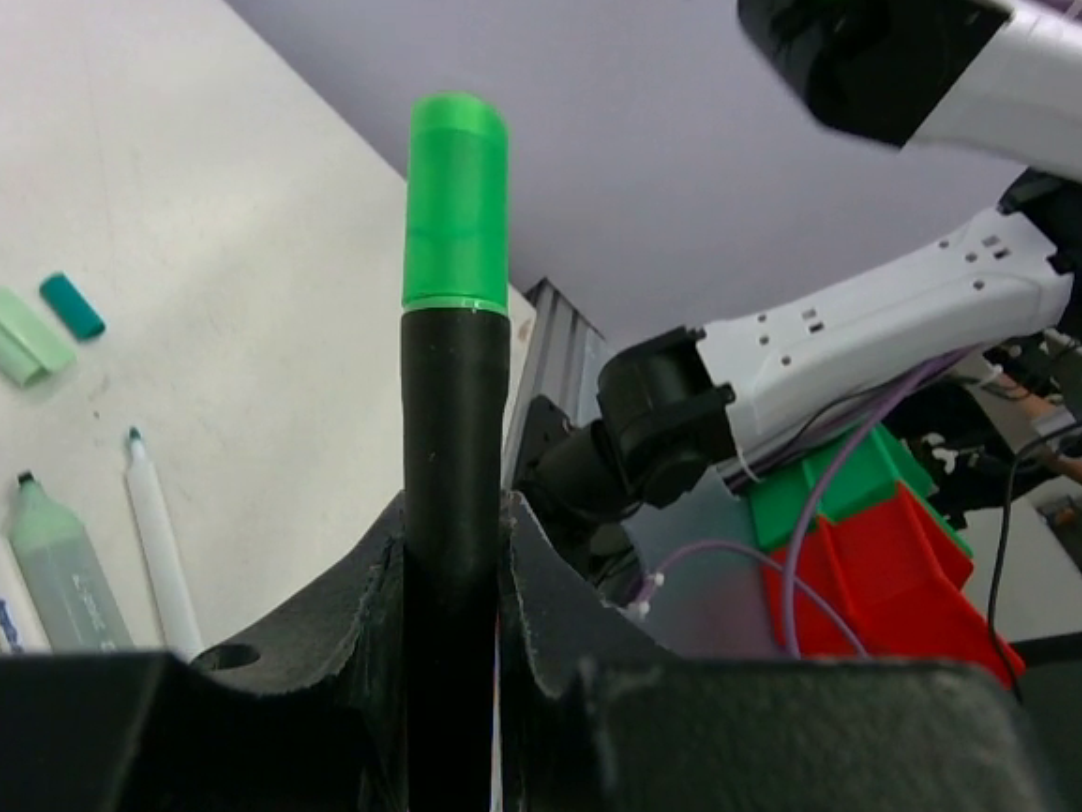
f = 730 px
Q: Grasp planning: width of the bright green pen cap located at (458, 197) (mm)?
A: 15 mm
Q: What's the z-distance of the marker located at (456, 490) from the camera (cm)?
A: 10.5 cm
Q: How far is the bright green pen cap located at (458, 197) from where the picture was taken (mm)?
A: 103 mm
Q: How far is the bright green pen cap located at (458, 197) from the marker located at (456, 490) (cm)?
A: 4.1 cm
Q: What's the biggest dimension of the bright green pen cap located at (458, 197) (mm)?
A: 32 mm
